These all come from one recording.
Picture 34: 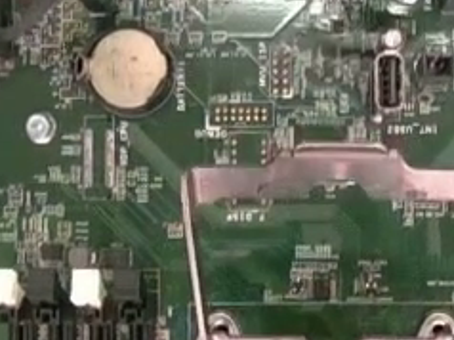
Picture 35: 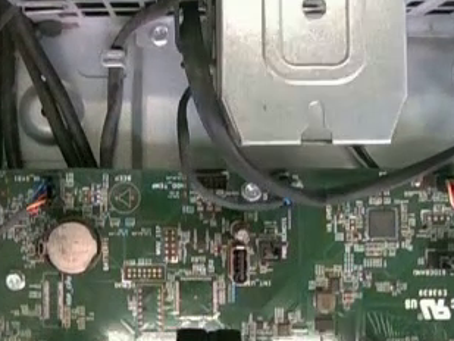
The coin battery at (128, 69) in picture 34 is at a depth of 7.4 inches.
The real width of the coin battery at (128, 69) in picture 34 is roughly 0.9 inches.
